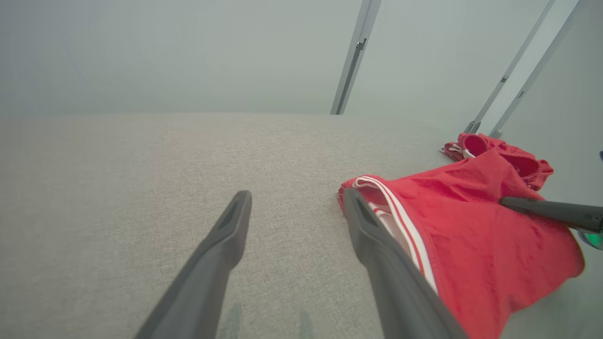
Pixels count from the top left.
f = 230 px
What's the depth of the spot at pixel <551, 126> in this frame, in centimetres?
About 102.7 centimetres
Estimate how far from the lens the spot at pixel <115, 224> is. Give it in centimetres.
About 17.6 centimetres
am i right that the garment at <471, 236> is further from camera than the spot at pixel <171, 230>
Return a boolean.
True
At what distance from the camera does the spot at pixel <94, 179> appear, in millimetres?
About 207 millimetres
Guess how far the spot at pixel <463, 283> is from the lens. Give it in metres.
About 0.179 metres
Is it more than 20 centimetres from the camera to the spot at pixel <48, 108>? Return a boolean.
True
